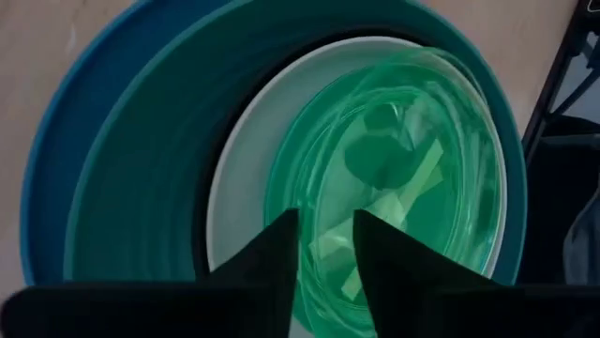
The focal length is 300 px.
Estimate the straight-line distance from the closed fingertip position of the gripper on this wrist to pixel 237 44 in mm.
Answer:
89

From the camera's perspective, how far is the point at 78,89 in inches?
4.90

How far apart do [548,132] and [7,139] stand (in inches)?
14.75

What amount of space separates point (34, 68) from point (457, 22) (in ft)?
0.84

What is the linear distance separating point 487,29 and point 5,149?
12.09 inches

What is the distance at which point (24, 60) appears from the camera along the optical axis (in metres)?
0.13

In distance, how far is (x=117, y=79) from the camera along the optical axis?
0.13 meters

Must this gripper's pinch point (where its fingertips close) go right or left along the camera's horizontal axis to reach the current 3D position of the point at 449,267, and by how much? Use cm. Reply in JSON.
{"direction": "right", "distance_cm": 2.1}

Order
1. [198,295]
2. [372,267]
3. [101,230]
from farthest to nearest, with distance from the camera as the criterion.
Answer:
[101,230]
[372,267]
[198,295]

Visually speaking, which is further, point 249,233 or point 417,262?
point 249,233

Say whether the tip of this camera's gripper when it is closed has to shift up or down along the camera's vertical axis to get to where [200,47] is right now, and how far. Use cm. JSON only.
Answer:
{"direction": "up", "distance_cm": 7.0}

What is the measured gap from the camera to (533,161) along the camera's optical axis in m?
0.27

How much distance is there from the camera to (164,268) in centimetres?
13.5

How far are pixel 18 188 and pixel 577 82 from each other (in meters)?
0.40

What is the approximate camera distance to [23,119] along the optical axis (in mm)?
133

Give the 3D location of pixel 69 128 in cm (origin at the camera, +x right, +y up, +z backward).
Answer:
(-9.6, 1.8, -12.4)

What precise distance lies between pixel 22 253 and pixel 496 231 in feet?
0.80

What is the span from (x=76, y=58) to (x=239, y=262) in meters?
0.14

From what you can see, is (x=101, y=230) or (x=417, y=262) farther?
(x=101, y=230)

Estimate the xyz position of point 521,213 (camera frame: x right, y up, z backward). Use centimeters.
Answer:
(14.9, -2.8, -20.3)

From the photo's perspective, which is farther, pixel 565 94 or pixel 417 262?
pixel 565 94

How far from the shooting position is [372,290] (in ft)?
0.28

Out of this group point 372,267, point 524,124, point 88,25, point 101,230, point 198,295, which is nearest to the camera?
point 198,295

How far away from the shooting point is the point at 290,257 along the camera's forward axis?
7.8cm

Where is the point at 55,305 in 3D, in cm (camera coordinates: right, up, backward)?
(-2.8, -1.5, -3.4)

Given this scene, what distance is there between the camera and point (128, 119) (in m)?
0.12

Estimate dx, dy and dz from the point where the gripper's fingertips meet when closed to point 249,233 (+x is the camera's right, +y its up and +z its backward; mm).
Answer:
(-39, -14, -57)
